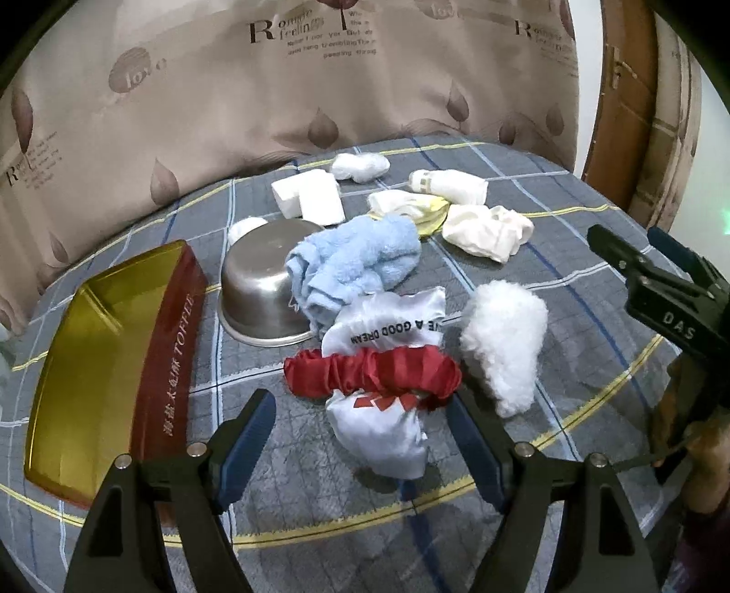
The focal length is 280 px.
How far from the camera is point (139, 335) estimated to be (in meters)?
0.208

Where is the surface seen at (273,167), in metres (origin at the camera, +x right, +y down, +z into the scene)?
(-0.145, -0.244, 0.402)

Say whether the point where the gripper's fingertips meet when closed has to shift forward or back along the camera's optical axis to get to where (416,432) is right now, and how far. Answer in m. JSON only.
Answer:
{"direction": "back", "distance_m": 0.021}

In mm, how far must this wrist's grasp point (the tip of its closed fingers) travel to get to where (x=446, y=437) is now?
62

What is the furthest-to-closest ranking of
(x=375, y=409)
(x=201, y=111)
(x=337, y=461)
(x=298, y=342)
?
(x=201, y=111) → (x=298, y=342) → (x=337, y=461) → (x=375, y=409)

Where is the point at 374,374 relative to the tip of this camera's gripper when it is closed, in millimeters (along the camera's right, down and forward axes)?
(7, -8, -8)

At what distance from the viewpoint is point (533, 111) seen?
42.8 centimetres

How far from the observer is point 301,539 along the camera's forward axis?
11.0 centimetres

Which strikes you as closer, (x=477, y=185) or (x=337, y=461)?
(x=337, y=461)

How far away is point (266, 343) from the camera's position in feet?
0.648

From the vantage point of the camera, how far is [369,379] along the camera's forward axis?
12.3 cm

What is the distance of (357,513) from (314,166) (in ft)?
1.432

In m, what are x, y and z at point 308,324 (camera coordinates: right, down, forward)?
(-0.038, 0.007, 0.199)

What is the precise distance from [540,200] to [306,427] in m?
0.411

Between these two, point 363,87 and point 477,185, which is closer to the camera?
point 477,185

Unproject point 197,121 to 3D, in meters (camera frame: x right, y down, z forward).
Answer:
(-0.251, -0.299, 0.300)

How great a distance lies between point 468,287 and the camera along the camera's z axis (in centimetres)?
22.1

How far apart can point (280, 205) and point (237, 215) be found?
0.271ft

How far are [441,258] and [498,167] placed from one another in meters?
0.289

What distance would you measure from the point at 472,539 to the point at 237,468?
0.408 ft

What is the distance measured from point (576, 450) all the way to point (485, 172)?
1.346 ft

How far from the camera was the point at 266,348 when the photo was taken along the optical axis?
19.5cm

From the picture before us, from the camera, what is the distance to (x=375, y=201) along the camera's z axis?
0.868ft

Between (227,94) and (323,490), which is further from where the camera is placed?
(227,94)

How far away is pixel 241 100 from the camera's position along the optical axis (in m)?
0.306

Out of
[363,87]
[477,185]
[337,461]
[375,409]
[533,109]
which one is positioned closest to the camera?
[375,409]

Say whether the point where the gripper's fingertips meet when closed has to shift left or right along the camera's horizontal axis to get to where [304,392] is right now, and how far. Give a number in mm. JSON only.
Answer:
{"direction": "left", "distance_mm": 32}
